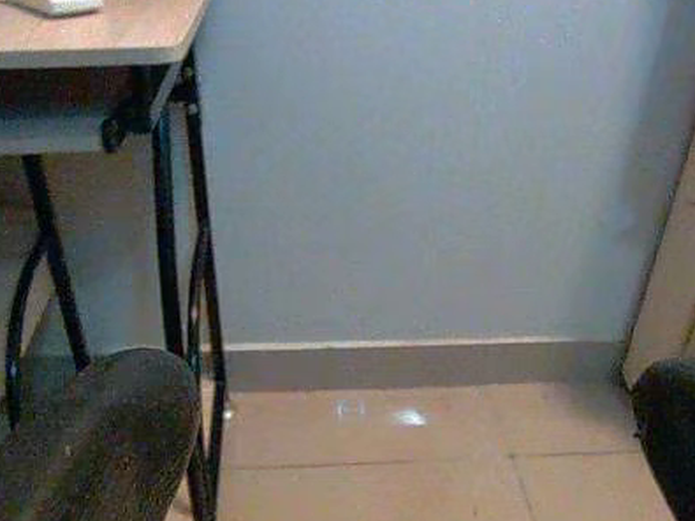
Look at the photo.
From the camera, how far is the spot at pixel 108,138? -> Looks like 57.2 centimeters.
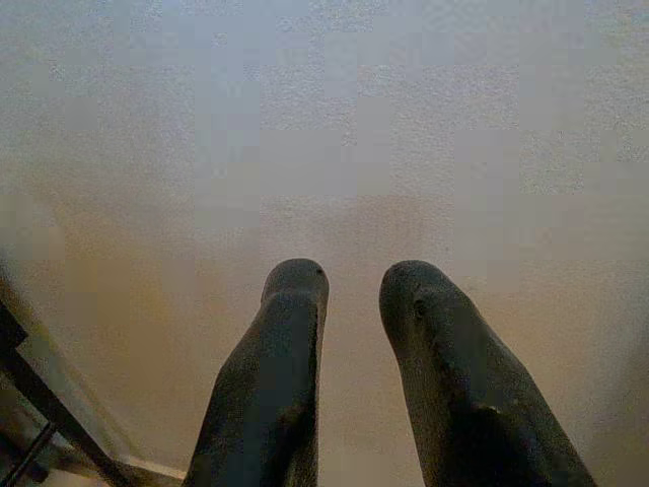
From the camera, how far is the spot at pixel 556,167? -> Looks like 24.1 centimeters.
